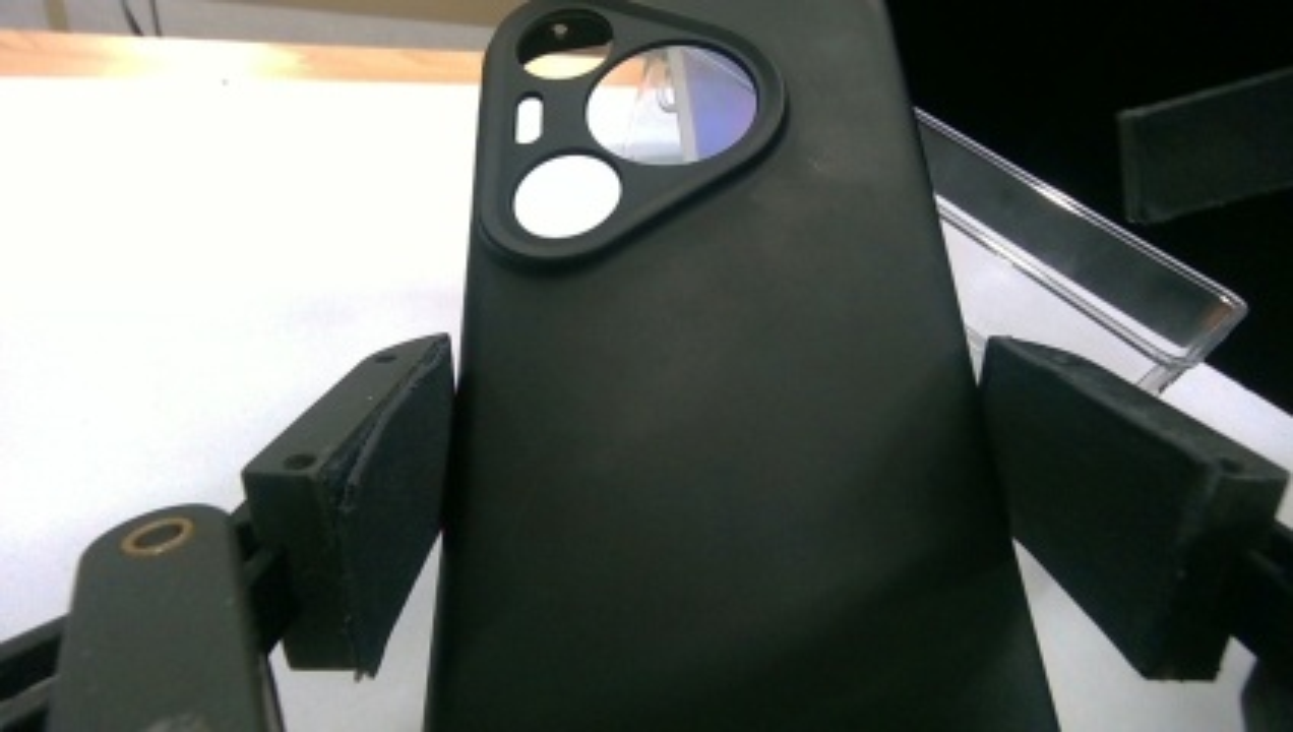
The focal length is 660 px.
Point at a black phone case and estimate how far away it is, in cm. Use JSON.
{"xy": [730, 562], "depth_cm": 8.4}
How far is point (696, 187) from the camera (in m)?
0.100
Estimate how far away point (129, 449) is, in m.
0.160
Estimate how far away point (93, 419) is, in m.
0.164
